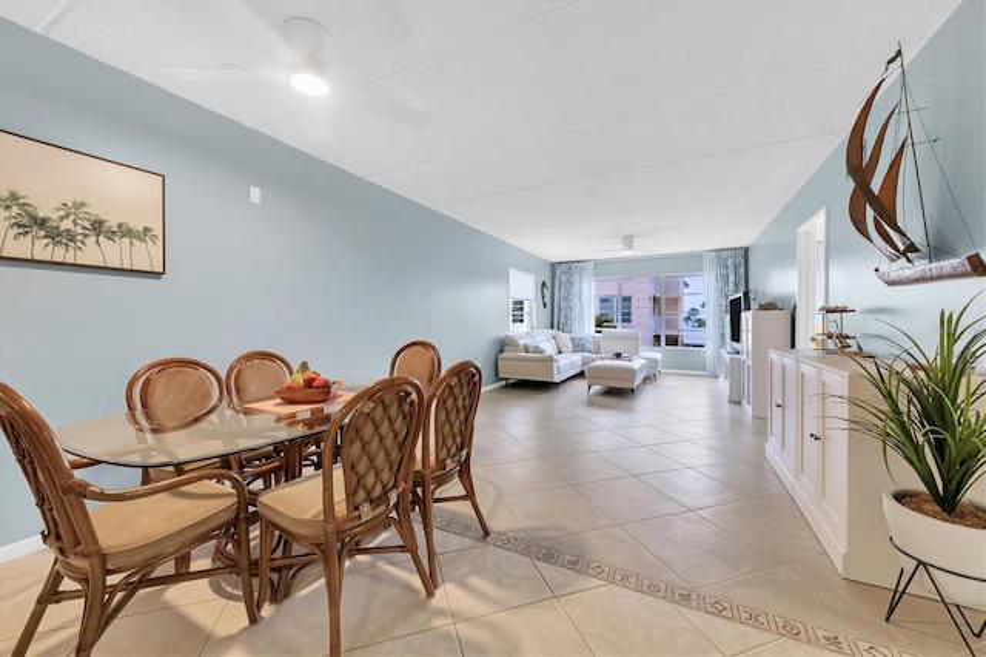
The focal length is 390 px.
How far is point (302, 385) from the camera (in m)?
1.949
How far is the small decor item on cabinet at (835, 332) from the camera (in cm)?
268.0
